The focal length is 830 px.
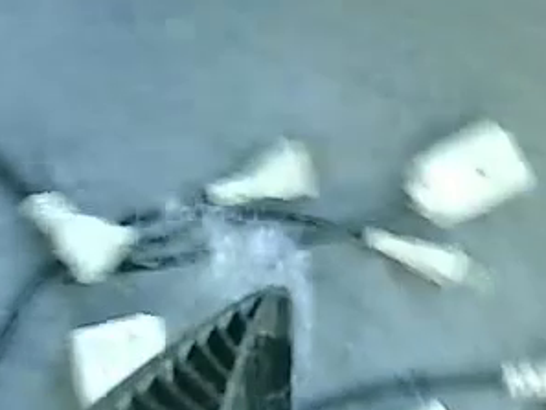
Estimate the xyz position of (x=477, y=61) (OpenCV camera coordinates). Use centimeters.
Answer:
(9.9, -6.9, 39.1)

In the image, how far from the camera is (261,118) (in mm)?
363

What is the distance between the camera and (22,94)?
348 mm

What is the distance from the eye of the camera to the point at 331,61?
377mm

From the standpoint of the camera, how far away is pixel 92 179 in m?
0.343

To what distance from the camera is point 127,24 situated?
1.193 ft

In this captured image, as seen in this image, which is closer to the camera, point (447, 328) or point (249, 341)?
point (249, 341)

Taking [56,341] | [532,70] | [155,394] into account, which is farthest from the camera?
[532,70]

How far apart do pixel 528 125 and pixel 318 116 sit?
103mm

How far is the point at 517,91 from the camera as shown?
39.1 cm

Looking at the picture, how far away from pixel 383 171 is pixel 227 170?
6.9 centimetres

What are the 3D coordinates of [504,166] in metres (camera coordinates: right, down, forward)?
(0.101, -0.017, 0.353)

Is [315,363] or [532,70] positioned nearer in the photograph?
[315,363]

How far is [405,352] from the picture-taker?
1.130 ft

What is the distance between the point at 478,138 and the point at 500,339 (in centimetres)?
8.8

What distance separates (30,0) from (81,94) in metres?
0.047

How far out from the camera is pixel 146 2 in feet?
1.207

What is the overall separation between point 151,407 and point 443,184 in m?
0.261

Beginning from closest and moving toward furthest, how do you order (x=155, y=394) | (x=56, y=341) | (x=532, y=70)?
(x=155, y=394) → (x=56, y=341) → (x=532, y=70)

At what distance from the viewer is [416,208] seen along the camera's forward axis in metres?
0.363

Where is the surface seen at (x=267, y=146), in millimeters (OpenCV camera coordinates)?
(-2, -25, 360)

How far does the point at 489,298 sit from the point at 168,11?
190 mm

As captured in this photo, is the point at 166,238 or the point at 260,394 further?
the point at 166,238
